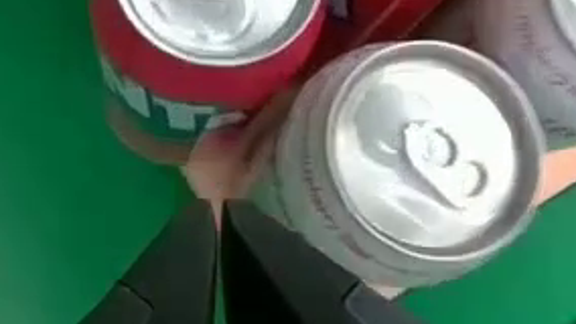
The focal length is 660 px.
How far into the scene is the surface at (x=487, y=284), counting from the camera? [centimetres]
34.7

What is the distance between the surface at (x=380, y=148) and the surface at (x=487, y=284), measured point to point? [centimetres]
20.4

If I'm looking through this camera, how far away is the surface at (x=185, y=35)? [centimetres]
16.1

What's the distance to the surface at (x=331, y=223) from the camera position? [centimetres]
16.3

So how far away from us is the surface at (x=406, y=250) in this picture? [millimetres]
162

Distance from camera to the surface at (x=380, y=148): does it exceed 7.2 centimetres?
Yes.

